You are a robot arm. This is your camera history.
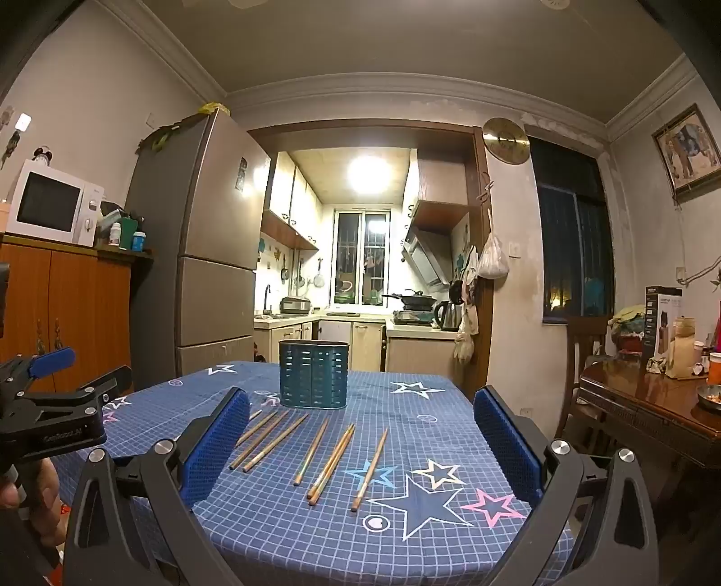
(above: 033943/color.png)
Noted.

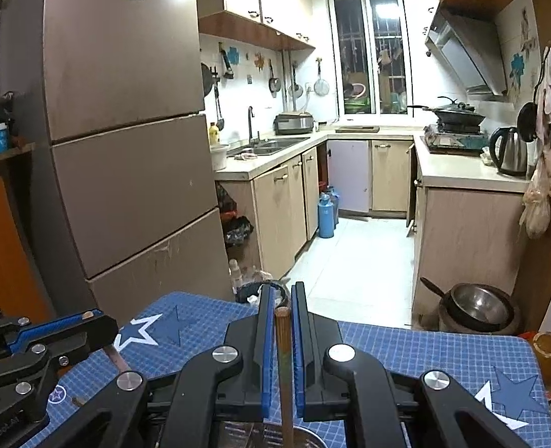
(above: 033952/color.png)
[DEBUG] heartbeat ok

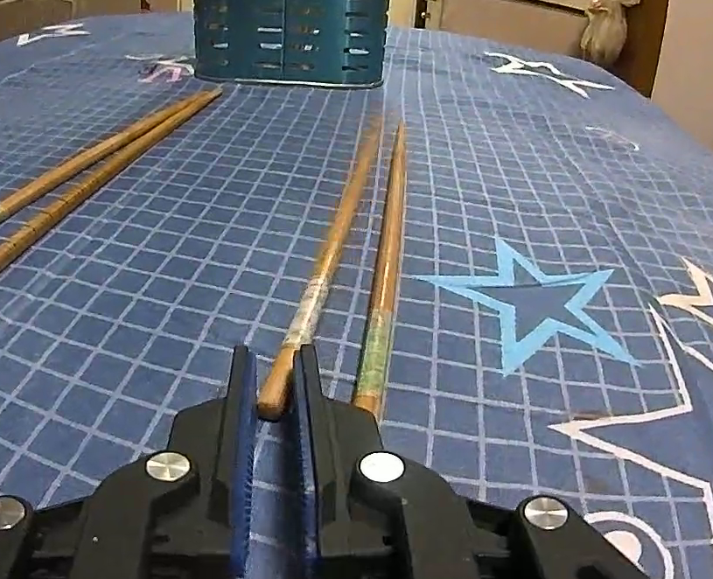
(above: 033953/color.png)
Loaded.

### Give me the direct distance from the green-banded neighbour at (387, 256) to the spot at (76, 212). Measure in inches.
4.9

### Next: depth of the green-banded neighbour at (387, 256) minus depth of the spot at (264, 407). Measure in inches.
2.5

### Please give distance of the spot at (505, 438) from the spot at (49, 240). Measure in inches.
6.6

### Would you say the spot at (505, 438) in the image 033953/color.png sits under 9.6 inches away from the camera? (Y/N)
Y.

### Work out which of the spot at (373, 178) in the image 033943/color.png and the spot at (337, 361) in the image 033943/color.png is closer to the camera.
spot at (337, 361) in the image 033943/color.png

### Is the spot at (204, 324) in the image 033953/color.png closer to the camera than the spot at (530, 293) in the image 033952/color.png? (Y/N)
Y.

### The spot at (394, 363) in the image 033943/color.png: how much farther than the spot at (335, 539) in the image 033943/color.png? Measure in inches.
61.6

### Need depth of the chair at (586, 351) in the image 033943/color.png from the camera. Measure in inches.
52.2

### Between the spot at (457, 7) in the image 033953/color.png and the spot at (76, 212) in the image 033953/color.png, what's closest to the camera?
spot at (76, 212) in the image 033953/color.png

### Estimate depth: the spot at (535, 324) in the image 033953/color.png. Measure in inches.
6.6

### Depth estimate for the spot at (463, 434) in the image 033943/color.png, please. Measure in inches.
17.0

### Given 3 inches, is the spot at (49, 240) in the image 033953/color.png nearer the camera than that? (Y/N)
N.

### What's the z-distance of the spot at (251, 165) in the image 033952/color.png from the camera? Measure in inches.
62.7

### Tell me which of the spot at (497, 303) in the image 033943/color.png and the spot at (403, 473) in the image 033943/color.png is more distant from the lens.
spot at (497, 303) in the image 033943/color.png

